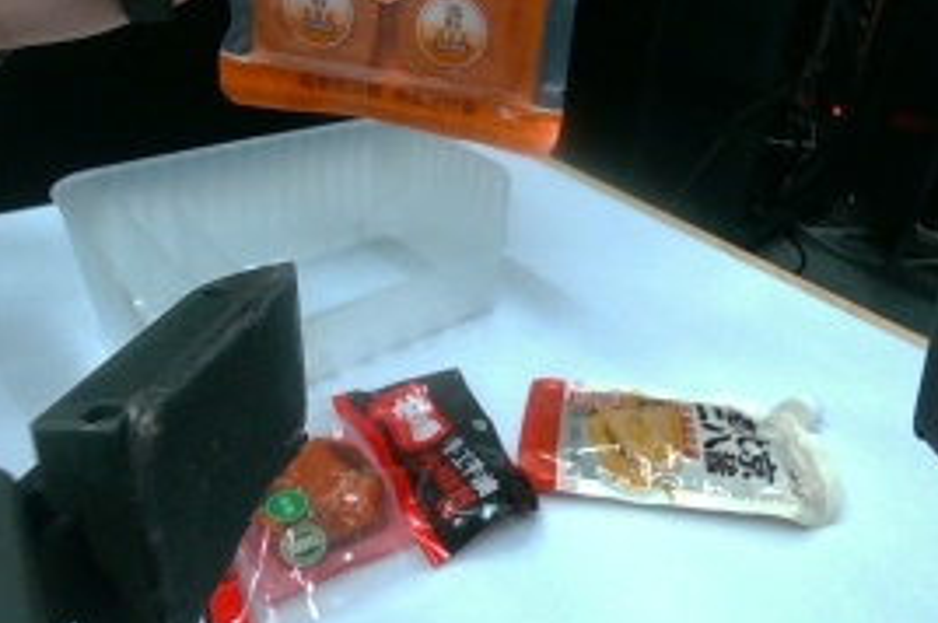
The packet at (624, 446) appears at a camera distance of 38.4 centimeters.
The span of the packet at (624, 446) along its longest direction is 16.1 centimeters.
